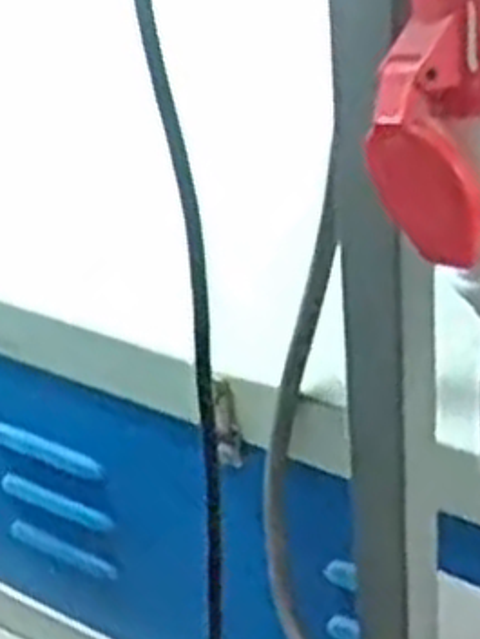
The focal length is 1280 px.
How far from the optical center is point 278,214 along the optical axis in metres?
0.726

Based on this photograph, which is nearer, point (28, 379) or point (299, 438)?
point (299, 438)

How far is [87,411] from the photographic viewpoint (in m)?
0.919

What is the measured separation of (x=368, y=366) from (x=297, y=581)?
318 mm

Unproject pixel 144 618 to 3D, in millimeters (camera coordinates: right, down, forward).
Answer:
(-76, 236, 997)

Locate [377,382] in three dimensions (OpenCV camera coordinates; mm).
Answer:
(60, 28, 554)

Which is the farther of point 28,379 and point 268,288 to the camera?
point 28,379

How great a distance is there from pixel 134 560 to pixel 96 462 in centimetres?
8.6

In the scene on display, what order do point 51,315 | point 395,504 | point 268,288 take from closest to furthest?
1. point 395,504
2. point 268,288
3. point 51,315

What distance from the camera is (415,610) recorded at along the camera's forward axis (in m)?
0.611

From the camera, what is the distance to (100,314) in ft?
2.794

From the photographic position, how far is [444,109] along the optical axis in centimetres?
44.0

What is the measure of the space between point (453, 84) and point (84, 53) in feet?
1.253

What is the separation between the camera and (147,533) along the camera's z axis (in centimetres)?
94.4

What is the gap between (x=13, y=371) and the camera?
0.952 meters

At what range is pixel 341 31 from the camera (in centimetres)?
48.9

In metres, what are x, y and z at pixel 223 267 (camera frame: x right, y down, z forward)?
(-0.010, -0.031, 0.764)

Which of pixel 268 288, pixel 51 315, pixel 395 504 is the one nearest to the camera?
pixel 395 504

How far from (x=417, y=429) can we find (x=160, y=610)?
1.502ft

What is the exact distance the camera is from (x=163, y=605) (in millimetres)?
972

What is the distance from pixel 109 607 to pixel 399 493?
1.622 feet

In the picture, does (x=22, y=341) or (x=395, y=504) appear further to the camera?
(x=22, y=341)

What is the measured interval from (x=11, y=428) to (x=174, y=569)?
6.63 inches
